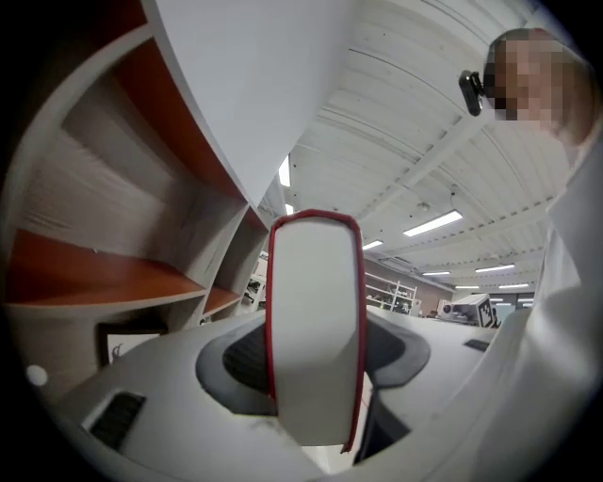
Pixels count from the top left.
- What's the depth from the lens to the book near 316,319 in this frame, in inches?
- 3.0 in
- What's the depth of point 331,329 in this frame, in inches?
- 2.9 in
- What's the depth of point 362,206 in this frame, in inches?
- 113.6 in
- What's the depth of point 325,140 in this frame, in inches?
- 67.4 in
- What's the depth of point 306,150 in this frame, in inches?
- 78.8 in
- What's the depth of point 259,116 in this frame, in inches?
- 13.4 in
